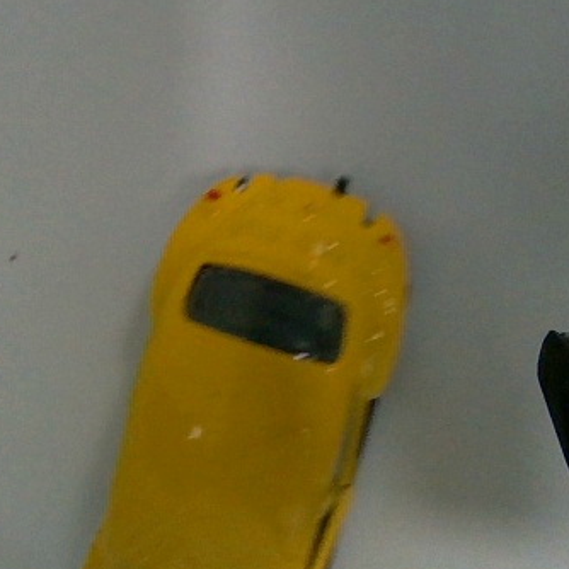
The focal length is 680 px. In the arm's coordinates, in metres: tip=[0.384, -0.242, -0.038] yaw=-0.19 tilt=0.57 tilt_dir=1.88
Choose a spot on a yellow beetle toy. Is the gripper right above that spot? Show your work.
Yellow beetle toy: pixel (258, 431)
Spot straight below the gripper: (254, 337)
Error right in the image ≈ 0.002 m
Error up in the image ≈ -0.014 m
Image right, in the arm's axes = (cos(yaw), sin(yaw)) = (cos(-0.19), sin(-0.19)) = (0.982, -0.189)
Image up, in the arm's axes = (-sin(yaw), cos(yaw)) = (0.189, 0.982)
Move = error right × image right + error up × image up = 0.002 × (0.982, -0.189) + (-0.014) × (0.189, 0.982) = (-0.001, -0.014) m
Goal = tip + move = (0.384, -0.242) + (-0.001, -0.014) = (0.383, -0.256) m
Distance to move = √((-0.001)² + (-0.014)²) = 0.014 m
Lined up (within 0.02 m)? 0.014 < 0.02, so yes
